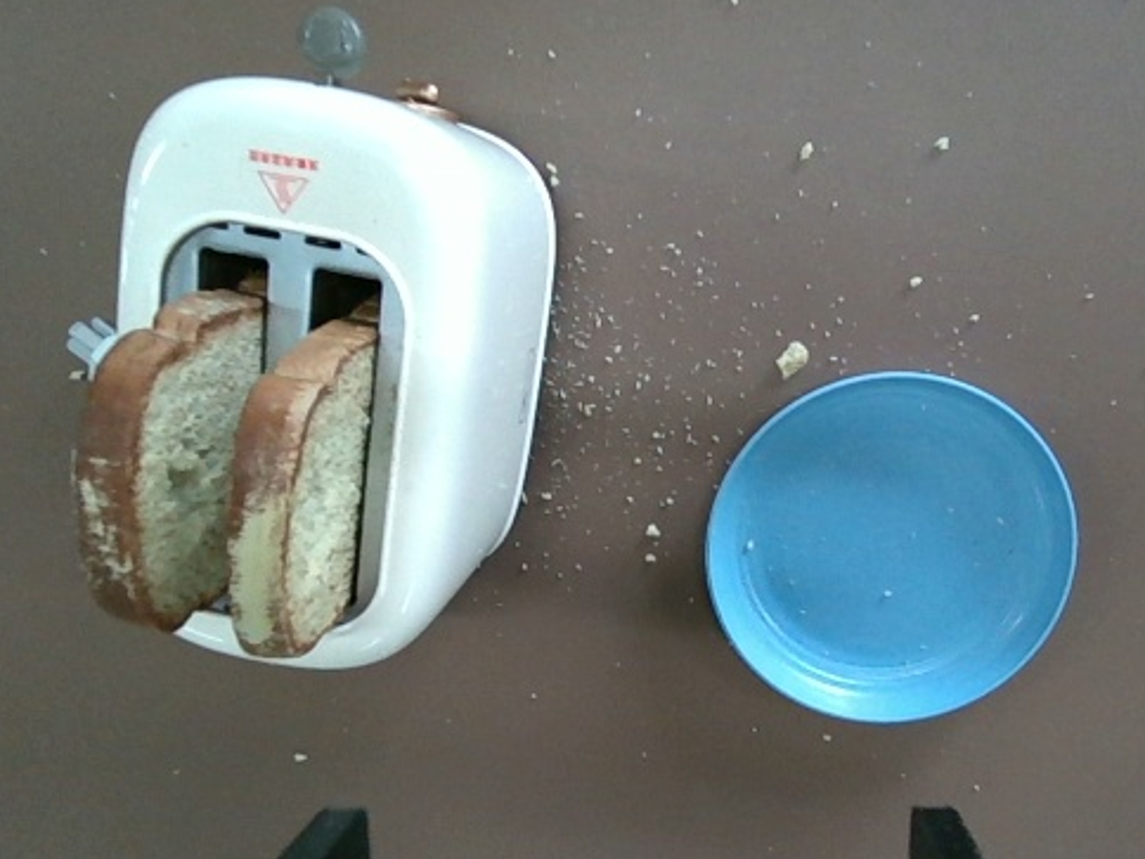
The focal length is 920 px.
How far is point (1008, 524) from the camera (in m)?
0.500
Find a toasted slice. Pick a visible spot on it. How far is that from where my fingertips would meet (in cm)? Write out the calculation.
Where the fingertips would meet: pixel (643, 827), depth ≈ 16.4 cm
Toasted slice: pixel (169, 389), depth ≈ 28.3 cm
Forward = object depth − fingertip depth = 28.3 − 16.4 = 11.9 cm
Right of the fingertips ≈ -15.5 cm
Down from the fingertips ≈ -9.1 cm
Distance = √(forward² + right² + down²) = √(11.9² + (-15.5)² + (-9.1)²) = 21.6 cm
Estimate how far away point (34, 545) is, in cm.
52.0
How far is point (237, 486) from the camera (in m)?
0.269
